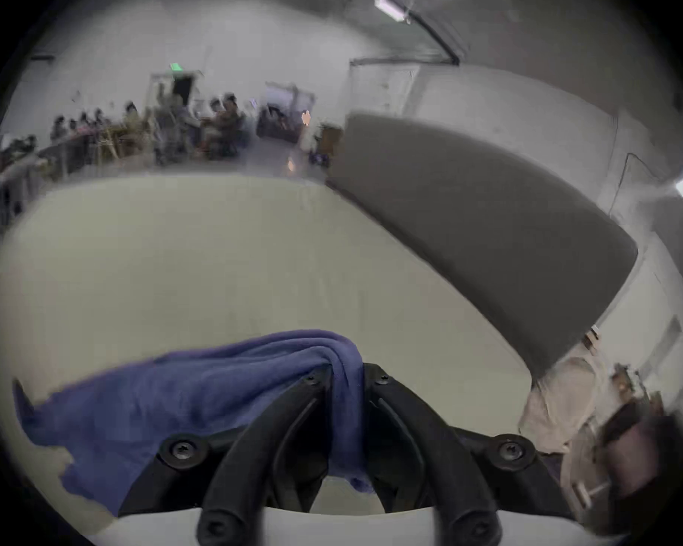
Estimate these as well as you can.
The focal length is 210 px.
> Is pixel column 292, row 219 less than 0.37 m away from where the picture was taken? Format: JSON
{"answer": false}
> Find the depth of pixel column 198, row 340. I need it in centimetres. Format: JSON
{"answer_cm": 26.5}
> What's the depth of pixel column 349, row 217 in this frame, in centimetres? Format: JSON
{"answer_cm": 87.8}
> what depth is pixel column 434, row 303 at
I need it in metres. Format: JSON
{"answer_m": 0.557}
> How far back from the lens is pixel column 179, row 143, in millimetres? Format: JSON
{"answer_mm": 2488}
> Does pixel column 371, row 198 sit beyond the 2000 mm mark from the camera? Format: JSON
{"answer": false}
